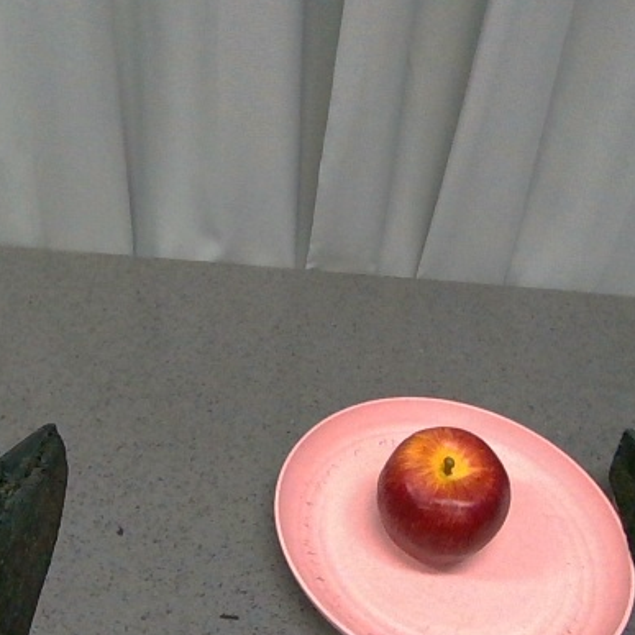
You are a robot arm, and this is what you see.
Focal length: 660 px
The picture puts the apple near <443, 488> at a depth of 38.4 centimetres.
Measured from the camera, the plate near <534, 607> is 39.1 centimetres away.
The apple near <443, 488> is positioned to the gripper's right.
To reach the plate near <534, 607>, the hand has to go right.
